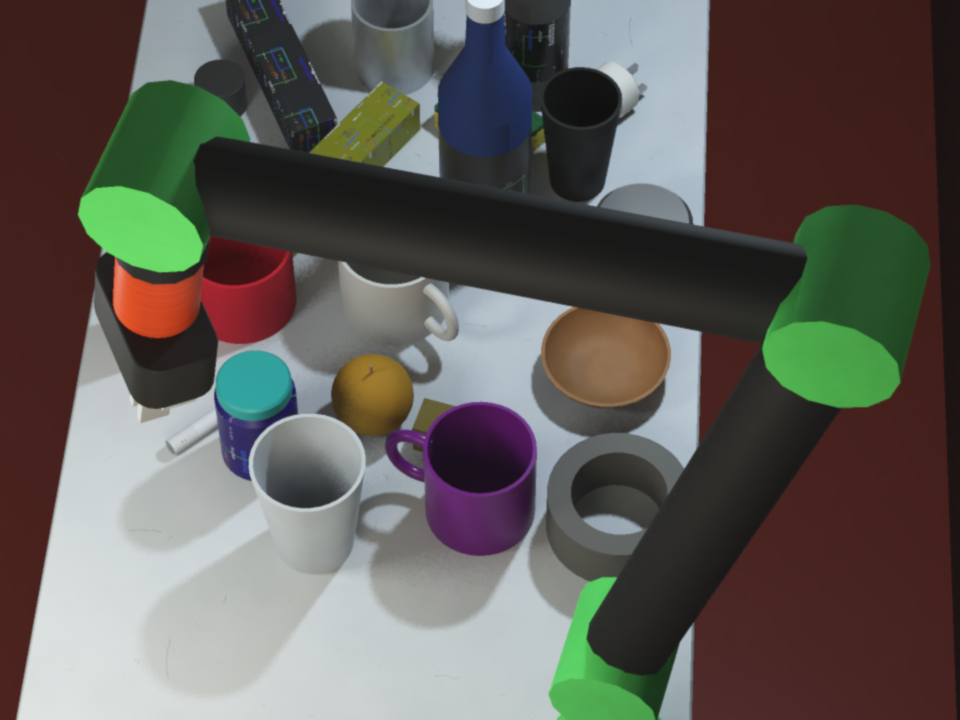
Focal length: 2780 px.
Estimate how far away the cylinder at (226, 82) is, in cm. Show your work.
Real size ≈ 4.7 cm
Endpoints: (202, 66), (246, 95)
Size in pixels = sqrt((246 - 202)^2 + (95 - 66)^2) = 53 px
Depth = focal length * real size / size in pixels = 2780 * 4.7 / 53 = 246.5 cm
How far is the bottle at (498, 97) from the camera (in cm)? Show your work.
Real size ≈ 7.4 cm
Endpoints: (438, 97), (531, 97)
Size in pixels = 531 - 438 = 93 px
Depth = focal length * real size / size in pixels = 2780 * 7.4 / 93 = 221.2 cm
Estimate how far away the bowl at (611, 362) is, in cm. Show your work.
Real size ≈ 10.5 cm
Endpoints: (541, 348), (666, 373)
Size in pixels = sqrt((666 - 541)^2 + (373 - 348)^2) = 127 px
Depth = focal length * real size / size in pixels = 2780 * 10.5 / 127 = 229.8 cm
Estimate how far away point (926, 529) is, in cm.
298.0
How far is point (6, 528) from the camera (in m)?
2.982
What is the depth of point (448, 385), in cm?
228.9
